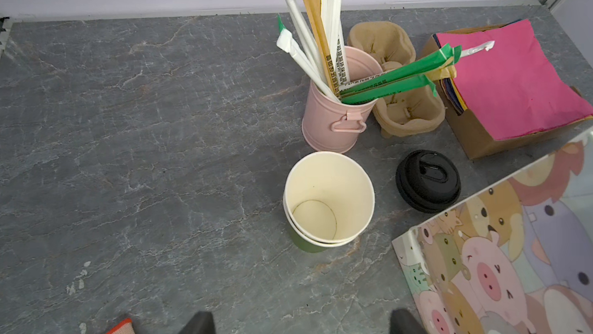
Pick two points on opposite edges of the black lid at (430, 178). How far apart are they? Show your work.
True size ≈ 8.9 cm
Endpoints: (402, 197), (453, 164)
Size in the image = √((453 − 402)² + (197 − 164)²) = 61 px
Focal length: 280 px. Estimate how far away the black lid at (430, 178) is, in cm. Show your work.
Depth = focal length × true size / size in the image = 280 × 8.9 / 61 = 40.9 cm
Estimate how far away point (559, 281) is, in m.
0.175
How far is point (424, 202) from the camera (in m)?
0.394
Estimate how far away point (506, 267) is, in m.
0.212
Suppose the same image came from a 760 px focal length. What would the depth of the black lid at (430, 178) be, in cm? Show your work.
Depth = focal length × true size / size in the image = 760 × 8.9 / 61 = 110.9 cm
